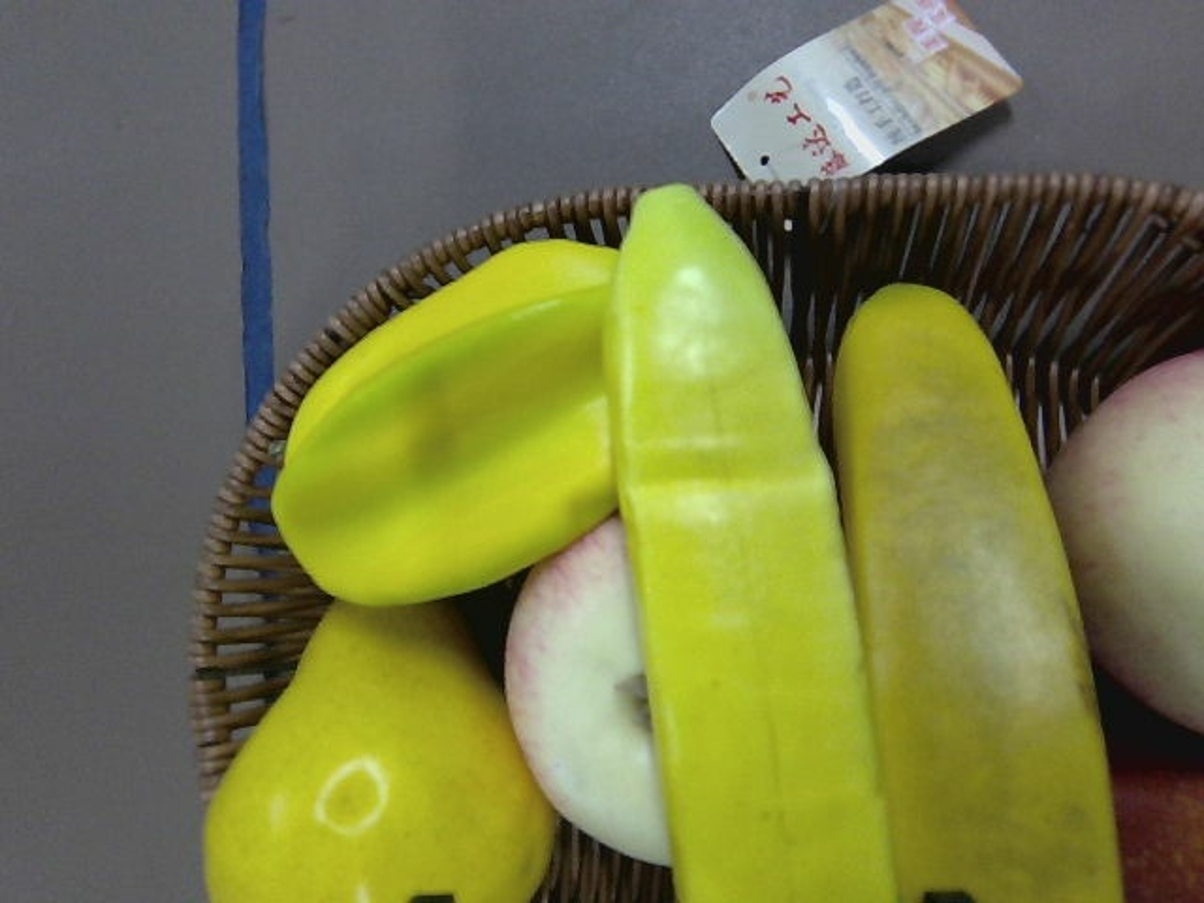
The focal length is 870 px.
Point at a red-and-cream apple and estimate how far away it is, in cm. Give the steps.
Location: (574, 663)
Edges: (558, 554), (597, 837)
Apparent span = sqrt((597 - 558)^2 + (837 - 554)^2) = 286 px
Actual span ≈ 5.6 cm
Distance = focal length * actual span / apparent span = 870 * 5.6 / 286 = 17.0 cm
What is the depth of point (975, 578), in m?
0.148
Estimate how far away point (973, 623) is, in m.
0.146
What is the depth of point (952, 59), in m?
0.232
